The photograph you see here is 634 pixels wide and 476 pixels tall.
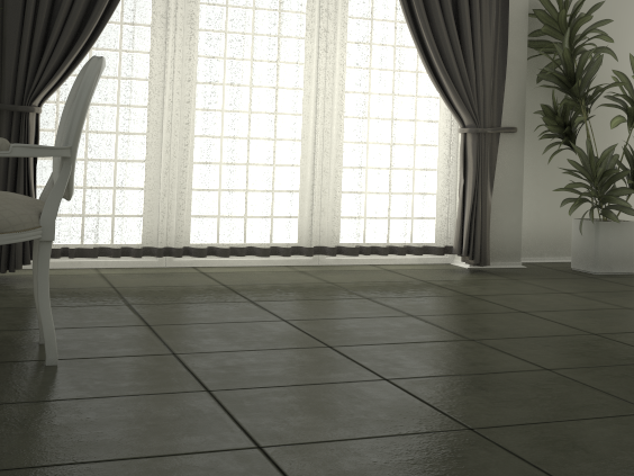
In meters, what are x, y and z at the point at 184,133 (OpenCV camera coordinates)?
(-0.78, -0.63, 6.00)

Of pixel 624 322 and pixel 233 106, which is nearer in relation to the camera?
pixel 624 322

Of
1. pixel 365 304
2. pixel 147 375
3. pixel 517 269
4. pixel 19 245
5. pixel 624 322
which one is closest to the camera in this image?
pixel 147 375

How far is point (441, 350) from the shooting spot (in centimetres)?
384

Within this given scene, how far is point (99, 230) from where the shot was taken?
5959 millimetres

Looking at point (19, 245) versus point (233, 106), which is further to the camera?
point (233, 106)

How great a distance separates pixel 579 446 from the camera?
259cm

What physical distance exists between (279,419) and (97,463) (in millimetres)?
565

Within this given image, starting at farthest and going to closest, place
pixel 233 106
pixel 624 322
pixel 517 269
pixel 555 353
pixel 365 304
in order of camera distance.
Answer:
pixel 517 269, pixel 233 106, pixel 365 304, pixel 624 322, pixel 555 353

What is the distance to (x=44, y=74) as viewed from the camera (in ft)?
18.1

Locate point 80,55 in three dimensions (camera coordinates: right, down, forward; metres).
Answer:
(-1.32, -1.02, 5.64)

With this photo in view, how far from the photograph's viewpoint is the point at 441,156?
6548 millimetres

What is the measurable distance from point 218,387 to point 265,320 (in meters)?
1.28

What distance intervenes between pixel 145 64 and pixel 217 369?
2.94m

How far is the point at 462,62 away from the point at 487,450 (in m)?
4.11

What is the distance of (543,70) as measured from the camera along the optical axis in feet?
21.0

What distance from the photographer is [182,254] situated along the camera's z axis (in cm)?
608

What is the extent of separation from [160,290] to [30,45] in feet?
5.18

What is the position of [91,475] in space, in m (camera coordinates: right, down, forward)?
(-0.50, 0.52, 2.34)

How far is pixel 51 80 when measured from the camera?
5.52 m

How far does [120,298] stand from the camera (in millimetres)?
5024

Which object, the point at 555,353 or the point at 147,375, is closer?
the point at 147,375

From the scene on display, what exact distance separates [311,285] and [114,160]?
1.39 m
